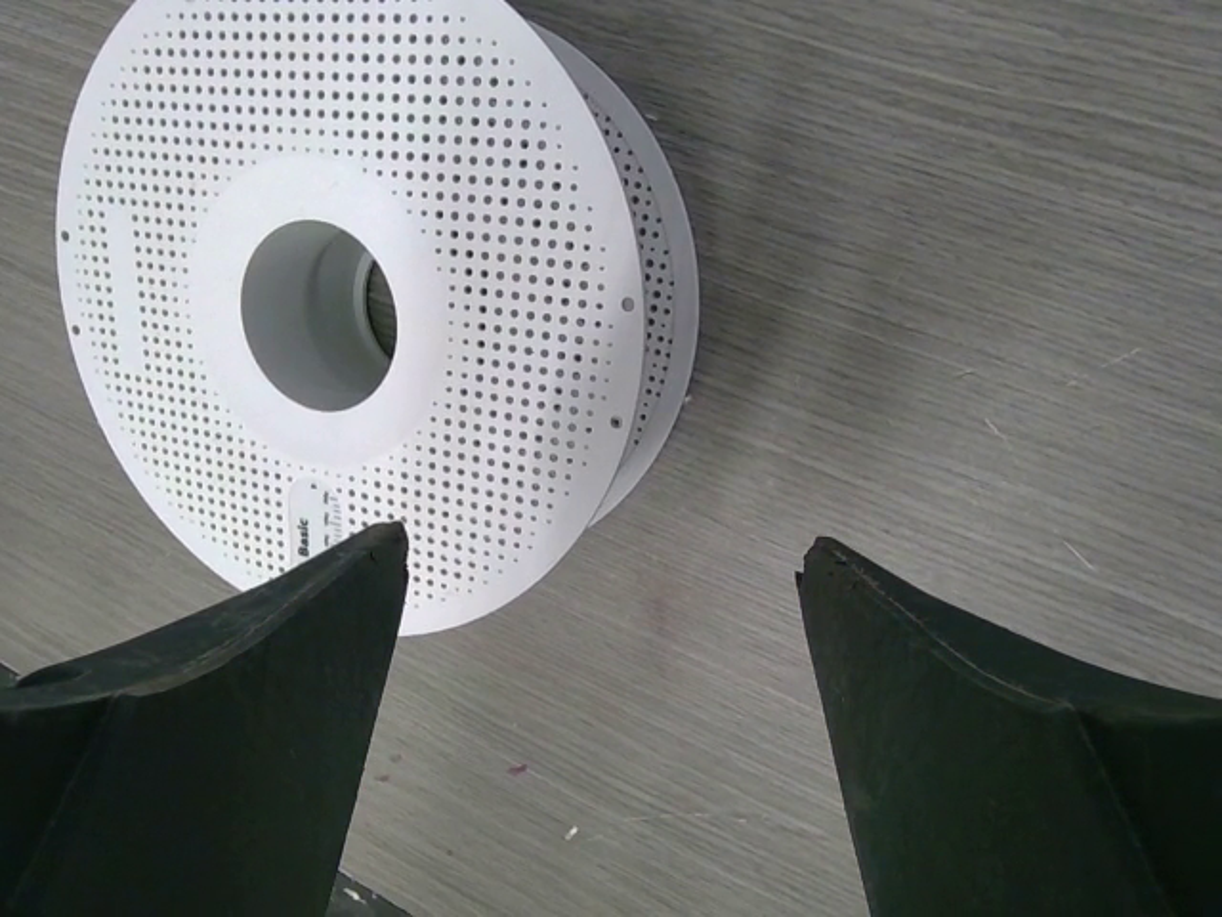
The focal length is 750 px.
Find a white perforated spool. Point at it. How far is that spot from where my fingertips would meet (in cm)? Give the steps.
Where the fingertips would meet: pixel (599, 548), depth ≈ 14.9 cm
White perforated spool: pixel (516, 287), depth ≈ 19.2 cm
Ahead = object depth - fingertip depth = 19.2 - 14.9 = 4.3 cm
Right of the fingertips ≈ -2.2 cm
Down from the fingertips ≈ -6.2 cm
Distance = sqrt(ahead^2 + right^2 + down^2) = sqrt(4.3^2 + (-2.2)^2 + (-6.2)^2) = 7.9 cm
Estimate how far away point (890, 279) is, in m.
0.225
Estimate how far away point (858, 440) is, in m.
0.239
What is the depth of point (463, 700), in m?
0.316
